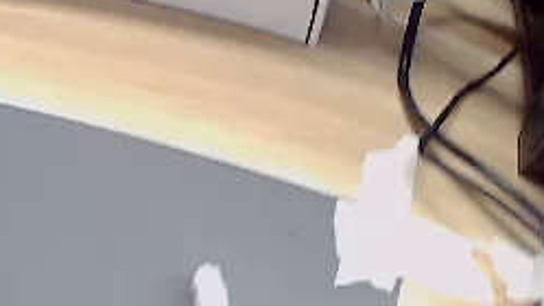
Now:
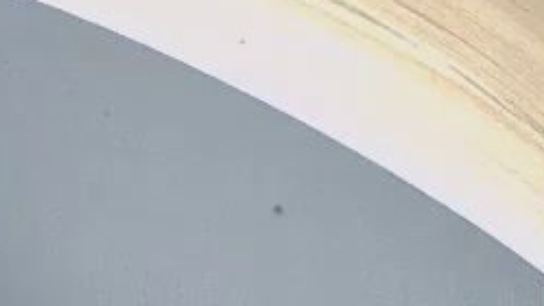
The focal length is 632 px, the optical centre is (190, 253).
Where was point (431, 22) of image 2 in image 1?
[258, 113]
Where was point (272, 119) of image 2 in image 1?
[206, 157]
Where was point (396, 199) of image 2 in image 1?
[250, 172]
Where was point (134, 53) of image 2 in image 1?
[160, 144]
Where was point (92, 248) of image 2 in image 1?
[160, 201]
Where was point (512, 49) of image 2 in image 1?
[292, 113]
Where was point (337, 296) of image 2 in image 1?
[235, 202]
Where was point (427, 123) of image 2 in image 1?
[258, 148]
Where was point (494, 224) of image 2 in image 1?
[287, 173]
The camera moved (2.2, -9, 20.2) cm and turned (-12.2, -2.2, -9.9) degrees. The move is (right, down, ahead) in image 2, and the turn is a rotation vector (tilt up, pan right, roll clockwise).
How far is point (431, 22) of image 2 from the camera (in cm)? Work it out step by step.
Same point in image 1: (258, 113)
Lens distortion: too large to triangulate
Estimated depth ≈ 9.9 cm
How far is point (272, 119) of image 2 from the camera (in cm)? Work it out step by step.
Same point in image 1: (206, 157)
Lens distortion: too large to triangulate
Estimated depth ≈ 9.5 cm
